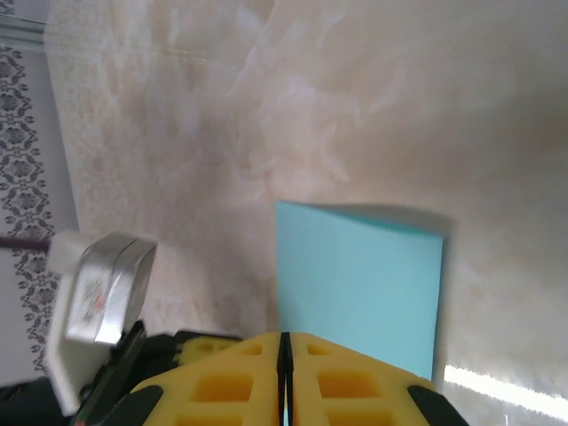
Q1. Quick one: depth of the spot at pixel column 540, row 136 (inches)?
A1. 3.7 in

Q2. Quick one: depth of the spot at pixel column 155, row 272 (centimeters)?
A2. 35.3 cm

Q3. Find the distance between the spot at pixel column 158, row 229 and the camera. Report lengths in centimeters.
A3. 32.8 cm

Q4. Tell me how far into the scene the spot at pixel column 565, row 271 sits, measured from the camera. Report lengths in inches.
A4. 3.8 in

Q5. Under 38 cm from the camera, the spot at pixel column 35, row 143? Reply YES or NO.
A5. NO

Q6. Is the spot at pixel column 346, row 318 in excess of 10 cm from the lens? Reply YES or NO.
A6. YES

